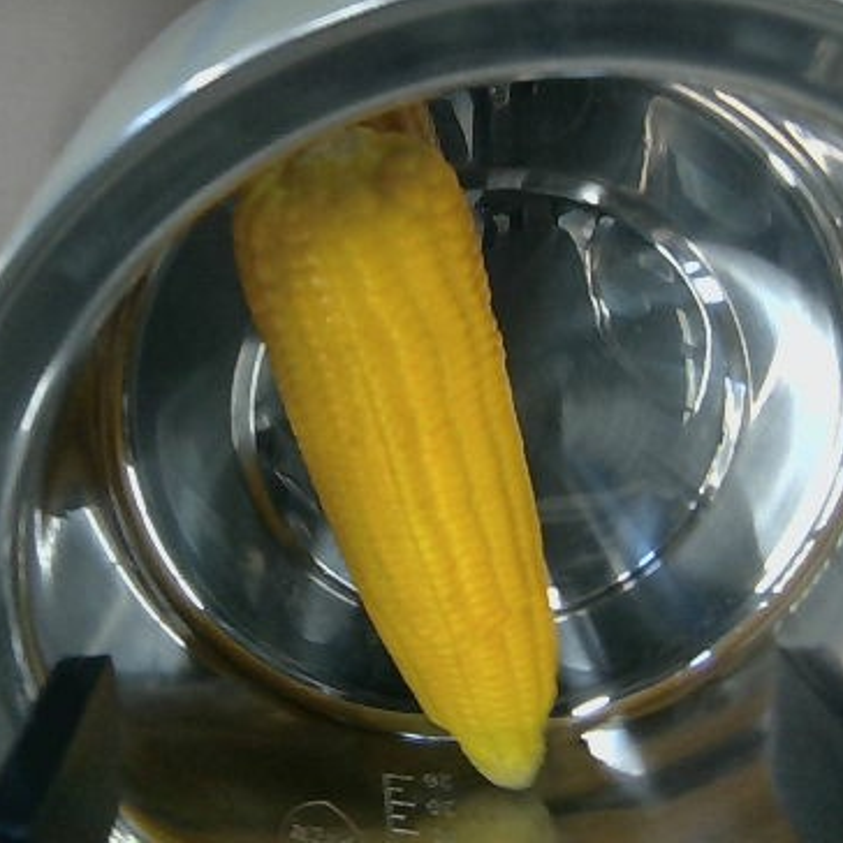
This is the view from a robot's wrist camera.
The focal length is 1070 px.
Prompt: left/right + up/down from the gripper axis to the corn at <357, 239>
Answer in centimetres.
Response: 1.1 left, then 6.2 up

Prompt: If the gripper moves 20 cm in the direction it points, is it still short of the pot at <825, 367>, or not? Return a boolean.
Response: False

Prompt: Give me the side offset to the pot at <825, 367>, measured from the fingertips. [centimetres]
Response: 10.5 right

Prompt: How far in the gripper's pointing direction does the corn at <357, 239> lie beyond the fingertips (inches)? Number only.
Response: 2.1

